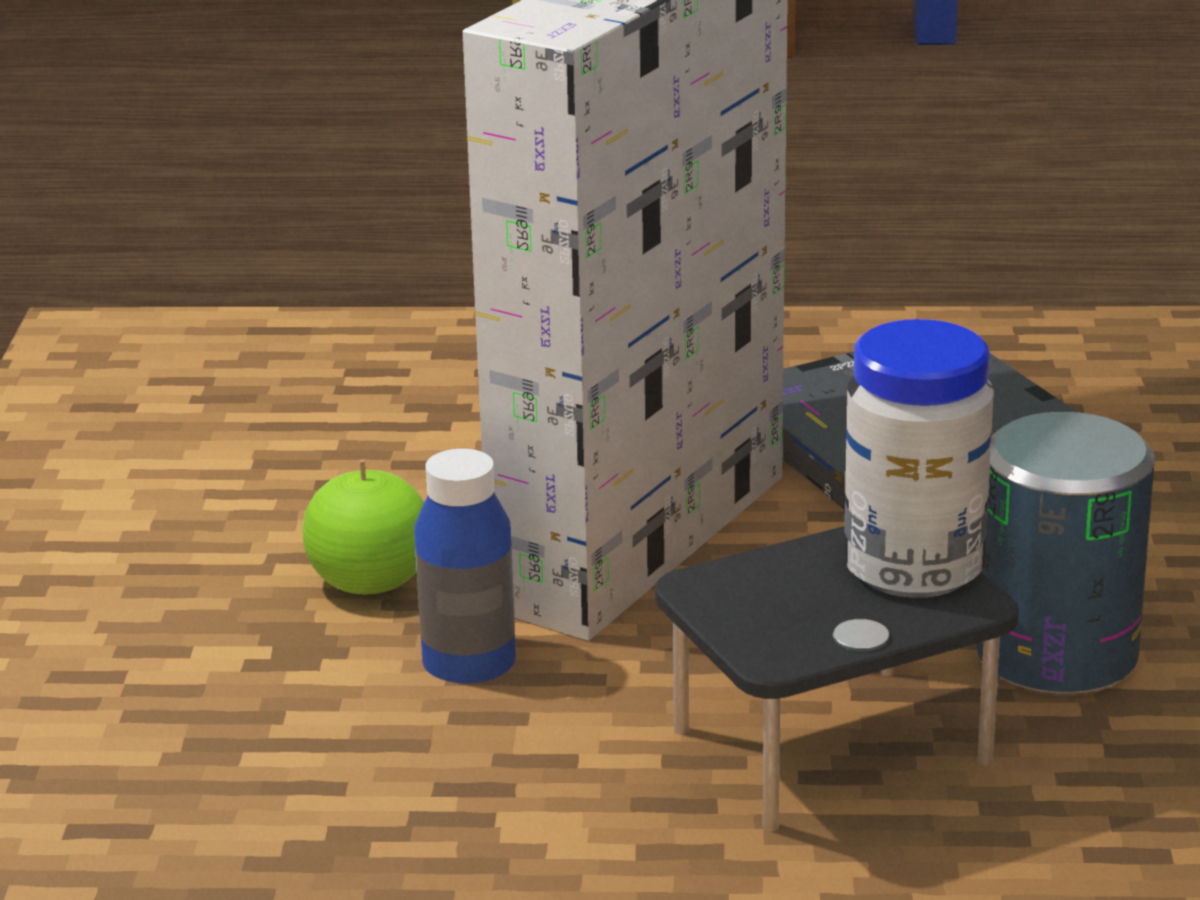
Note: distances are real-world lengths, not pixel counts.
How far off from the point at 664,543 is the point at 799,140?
2268 mm

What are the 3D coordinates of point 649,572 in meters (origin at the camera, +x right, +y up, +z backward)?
(0.024, -0.059, -1.338)

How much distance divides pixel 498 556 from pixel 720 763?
0.452 ft

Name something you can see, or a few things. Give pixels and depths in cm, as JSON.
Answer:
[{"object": "bottle", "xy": [464, 571], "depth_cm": 124.5}, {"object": "jar", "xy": [918, 457], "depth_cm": 114.4}]

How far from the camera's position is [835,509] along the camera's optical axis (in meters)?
1.41

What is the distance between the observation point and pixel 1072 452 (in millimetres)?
1224

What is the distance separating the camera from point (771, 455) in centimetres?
142.3

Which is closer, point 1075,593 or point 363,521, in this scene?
point 1075,593

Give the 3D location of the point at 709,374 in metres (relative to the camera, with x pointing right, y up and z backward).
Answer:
(0.053, 0.036, -1.343)

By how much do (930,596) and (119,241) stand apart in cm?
226.7

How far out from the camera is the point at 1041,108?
3.64 meters

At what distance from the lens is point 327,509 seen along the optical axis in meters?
1.32

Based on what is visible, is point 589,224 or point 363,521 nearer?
point 589,224

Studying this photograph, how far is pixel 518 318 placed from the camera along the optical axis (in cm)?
124.4

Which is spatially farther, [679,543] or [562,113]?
[679,543]

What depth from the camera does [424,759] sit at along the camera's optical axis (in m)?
1.22

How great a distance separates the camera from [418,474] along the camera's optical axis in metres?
1.45

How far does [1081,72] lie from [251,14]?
1.20m
